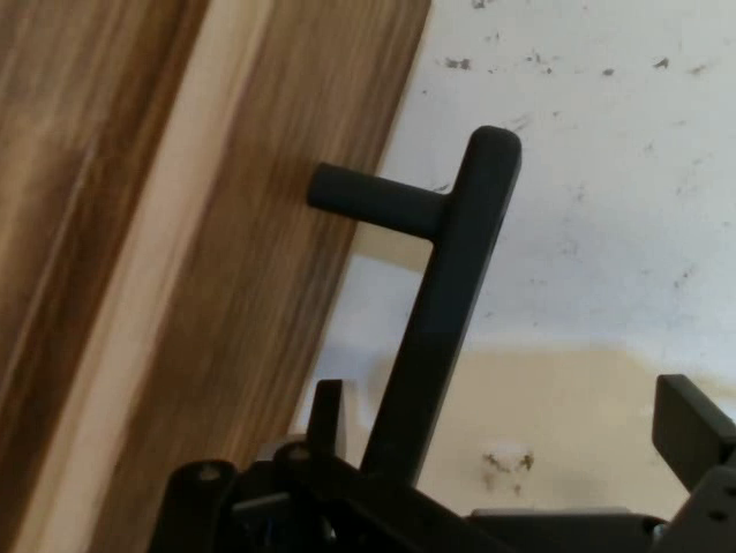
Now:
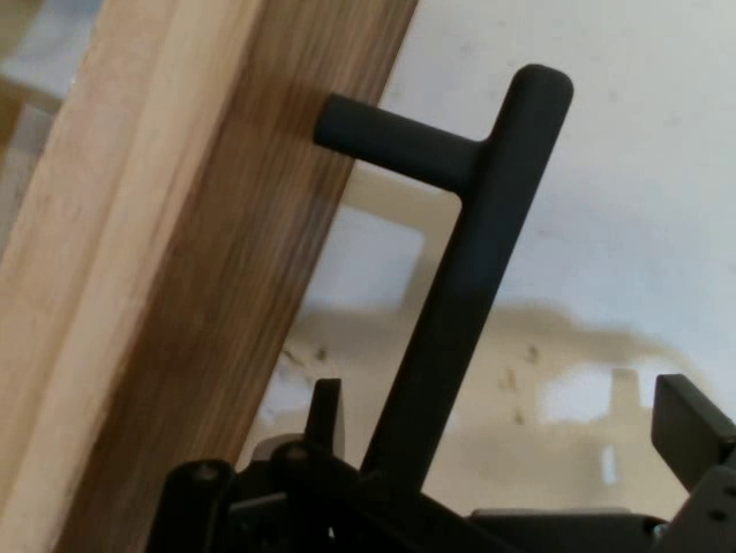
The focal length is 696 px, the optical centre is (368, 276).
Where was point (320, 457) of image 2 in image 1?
on the gripper
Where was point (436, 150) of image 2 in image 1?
moved
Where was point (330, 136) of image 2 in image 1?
moved
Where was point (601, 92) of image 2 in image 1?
out of view
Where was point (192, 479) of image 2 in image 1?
on the gripper
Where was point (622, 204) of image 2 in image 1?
out of view
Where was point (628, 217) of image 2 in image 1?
out of view
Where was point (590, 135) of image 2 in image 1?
out of view
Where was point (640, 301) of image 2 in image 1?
out of view
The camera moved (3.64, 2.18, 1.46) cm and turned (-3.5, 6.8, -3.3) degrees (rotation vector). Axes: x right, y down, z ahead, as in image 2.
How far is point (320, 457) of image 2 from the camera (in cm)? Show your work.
In image 1: it moves with the camera, so can't triangulate
Depth by eye ~ 12.3 cm
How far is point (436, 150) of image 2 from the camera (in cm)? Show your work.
In image 1: it moved, so can't triangulate
Depth by eye ~ 15.9 cm
